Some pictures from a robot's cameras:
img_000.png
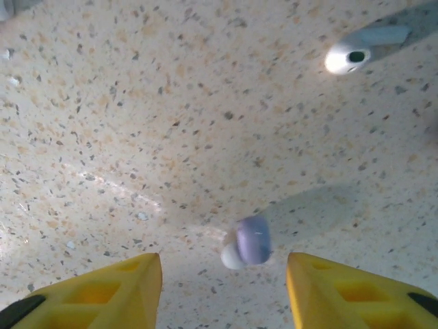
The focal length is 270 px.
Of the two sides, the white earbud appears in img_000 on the right.
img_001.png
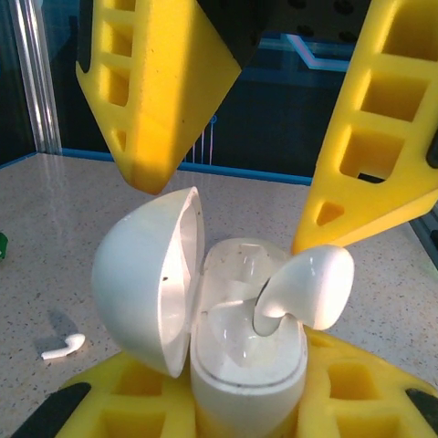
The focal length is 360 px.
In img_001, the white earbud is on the right.
